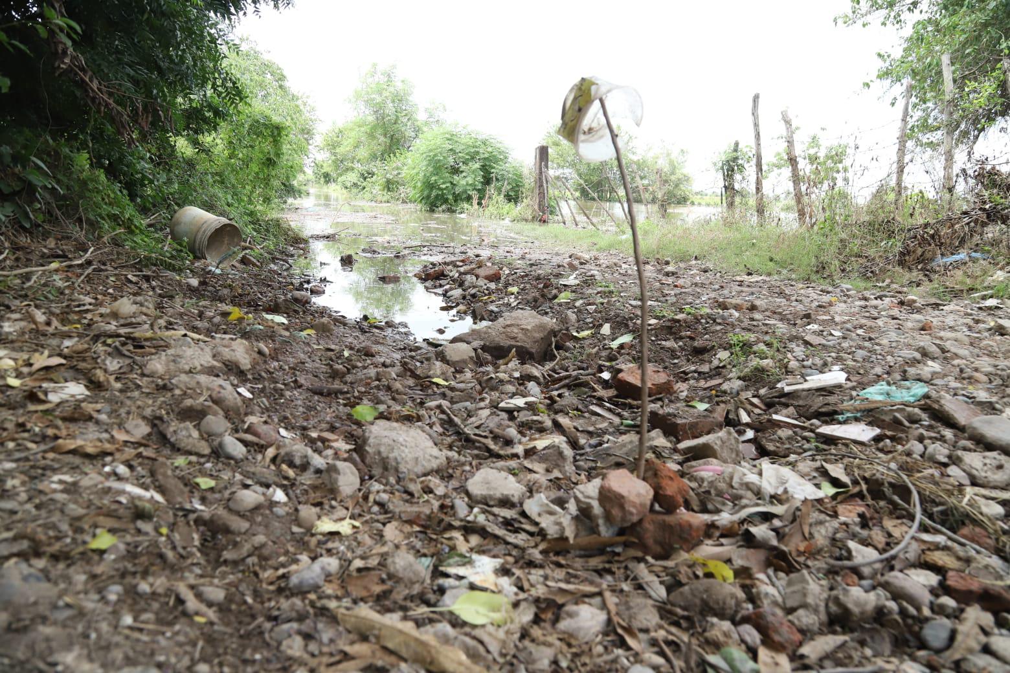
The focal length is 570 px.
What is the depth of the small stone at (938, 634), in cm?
122.3
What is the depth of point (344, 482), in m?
1.717
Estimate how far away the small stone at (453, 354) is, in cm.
310.0
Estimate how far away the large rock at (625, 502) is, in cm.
148.9
